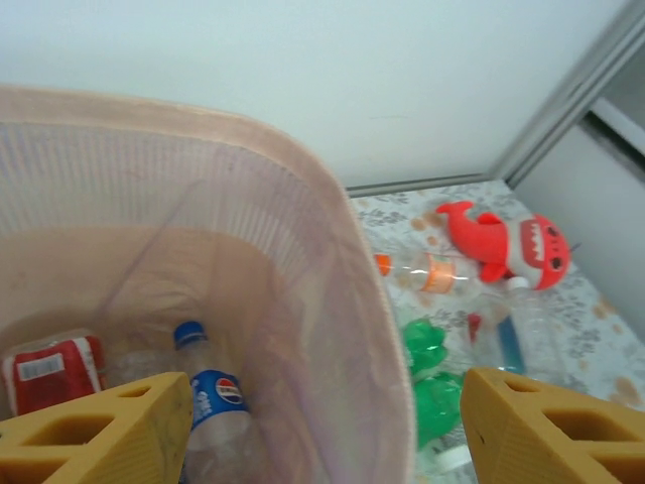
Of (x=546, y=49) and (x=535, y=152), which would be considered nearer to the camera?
(x=546, y=49)

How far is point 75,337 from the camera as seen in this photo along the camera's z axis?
0.292 metres

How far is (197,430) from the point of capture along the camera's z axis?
309 millimetres

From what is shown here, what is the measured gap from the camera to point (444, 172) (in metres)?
0.863

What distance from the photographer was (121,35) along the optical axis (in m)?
0.388

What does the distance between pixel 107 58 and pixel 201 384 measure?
0.334m

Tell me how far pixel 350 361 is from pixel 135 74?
388 millimetres

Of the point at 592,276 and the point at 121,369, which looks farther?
the point at 592,276

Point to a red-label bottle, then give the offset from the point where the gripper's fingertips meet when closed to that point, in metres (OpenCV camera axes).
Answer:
(50,368), offset (-0.187, 0.053, 0.179)

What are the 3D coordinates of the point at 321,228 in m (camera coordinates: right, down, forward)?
(0.002, -0.008, 0.242)

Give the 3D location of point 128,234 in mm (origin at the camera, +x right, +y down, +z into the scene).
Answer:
(-143, -6, 297)

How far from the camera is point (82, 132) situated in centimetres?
23.1

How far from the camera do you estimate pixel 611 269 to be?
2.714 feet

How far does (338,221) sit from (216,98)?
0.334 meters

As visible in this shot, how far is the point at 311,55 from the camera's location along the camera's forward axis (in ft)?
1.620

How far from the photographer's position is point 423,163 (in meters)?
0.798

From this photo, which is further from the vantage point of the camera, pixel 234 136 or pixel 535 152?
pixel 535 152

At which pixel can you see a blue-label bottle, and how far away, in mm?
(214, 403), 322 mm

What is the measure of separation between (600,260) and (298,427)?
2.811 ft
